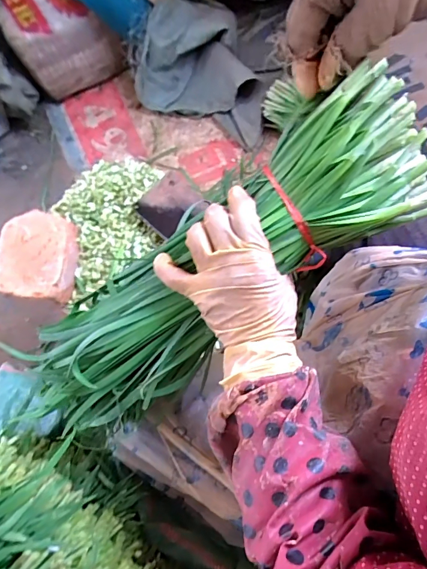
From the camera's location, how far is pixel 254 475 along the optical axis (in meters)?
0.243

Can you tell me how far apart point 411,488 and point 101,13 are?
3.881 feet

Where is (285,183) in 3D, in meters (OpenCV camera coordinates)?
(0.062, -0.074, 0.311)

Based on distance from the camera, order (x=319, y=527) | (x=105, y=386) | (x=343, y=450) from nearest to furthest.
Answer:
(x=319, y=527), (x=343, y=450), (x=105, y=386)

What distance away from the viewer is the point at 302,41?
30.3cm

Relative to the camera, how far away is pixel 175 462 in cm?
39.9

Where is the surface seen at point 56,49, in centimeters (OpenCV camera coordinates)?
(-34.2, -52.3, 111.0)

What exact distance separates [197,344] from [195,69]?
0.977 metres

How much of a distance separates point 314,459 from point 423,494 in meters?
0.074

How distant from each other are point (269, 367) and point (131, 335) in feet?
0.450

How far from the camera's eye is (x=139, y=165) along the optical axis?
0.774 metres

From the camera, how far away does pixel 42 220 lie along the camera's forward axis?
2.365 feet

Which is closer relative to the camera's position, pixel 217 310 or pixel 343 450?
pixel 343 450

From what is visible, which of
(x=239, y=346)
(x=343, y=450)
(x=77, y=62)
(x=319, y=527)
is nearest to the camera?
(x=319, y=527)

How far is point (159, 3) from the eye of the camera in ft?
3.478

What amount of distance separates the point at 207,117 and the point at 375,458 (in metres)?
1.023

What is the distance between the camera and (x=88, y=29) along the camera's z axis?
3.589 ft

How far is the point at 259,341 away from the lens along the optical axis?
287 mm

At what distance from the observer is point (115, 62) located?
118.1cm

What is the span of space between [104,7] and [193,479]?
1071mm

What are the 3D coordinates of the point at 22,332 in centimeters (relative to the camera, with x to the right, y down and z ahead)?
(-44.8, 14.3, 100.5)

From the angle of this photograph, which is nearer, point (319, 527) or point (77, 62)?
point (319, 527)

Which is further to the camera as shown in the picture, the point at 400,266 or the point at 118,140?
the point at 118,140
